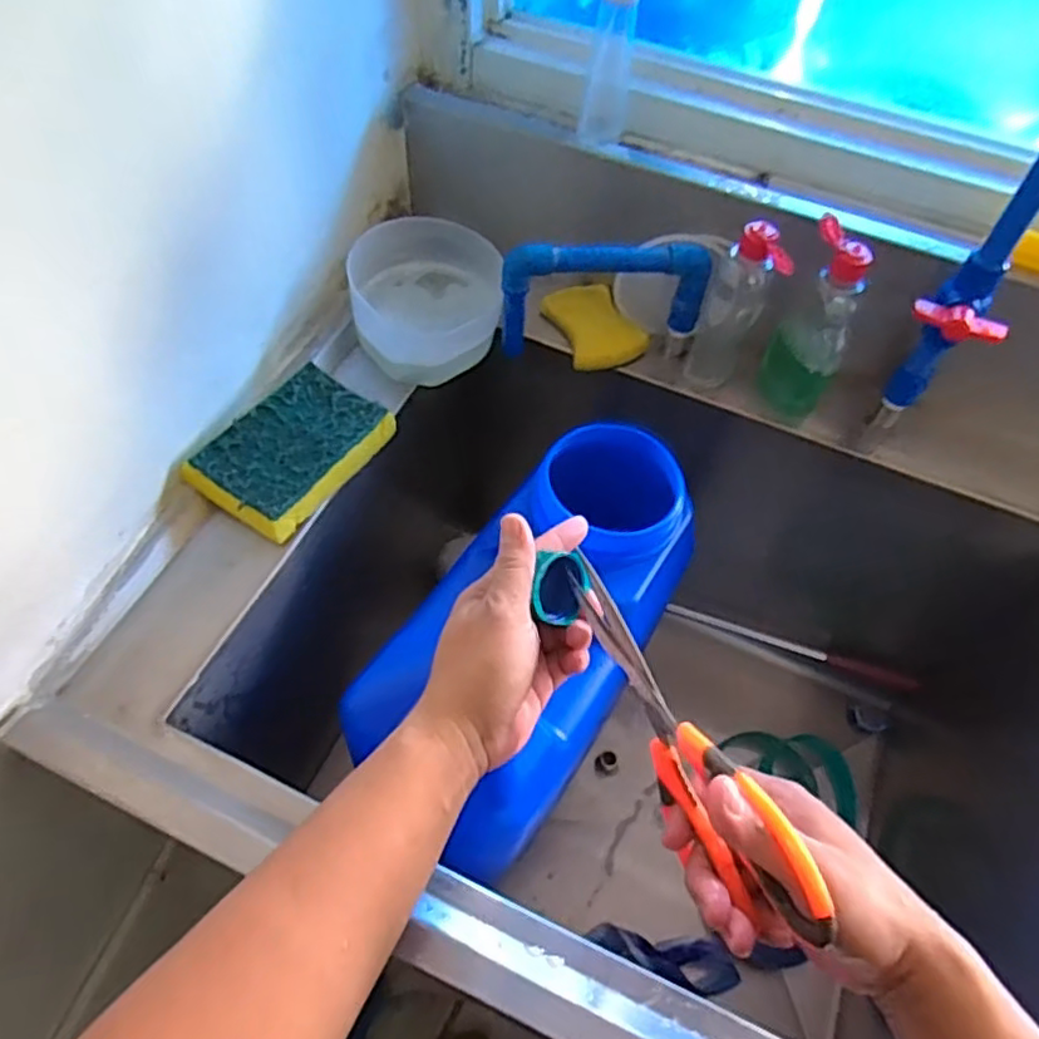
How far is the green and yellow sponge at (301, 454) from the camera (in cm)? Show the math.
Edges: (224, 512), (350, 390)
Physical size ≈ 14.2 cm
Size in pixels = √((350 − 224)² + (512 − 390)²) = 175 px
Focal length ≈ 750 px
Depth = focal length × physical size ÷ size in pixels = 750 × 14.2 ÷ 175 = 60.9 cm
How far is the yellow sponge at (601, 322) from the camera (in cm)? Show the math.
Edges: (570, 286), (621, 367)
Physical size ≈ 9.2 cm
Size in pixels = √((621 − 570)² + (367 − 286)²) = 96 px
Depth = focal length × physical size ÷ size in pixels = 750 × 9.2 ÷ 96 = 71.9 cm
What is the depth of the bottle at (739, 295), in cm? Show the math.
Edges: (777, 228), (685, 381)
Physical size ≈ 15.7 cm
Size in pixels = √((777 − 685)² + (381 − 228)²) = 179 px
Depth = focal length × physical size ÷ size in pixels = 750 × 15.7 ÷ 179 = 65.8 cm
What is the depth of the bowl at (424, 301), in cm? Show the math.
Edges: (426, 216), (426, 387)
Physical size ≈ 15.7 cm
Size in pixels = 387 − 216 = 171 px
Depth = focal length × physical size ÷ size in pixels = 750 × 15.7 ÷ 171 = 68.9 cm
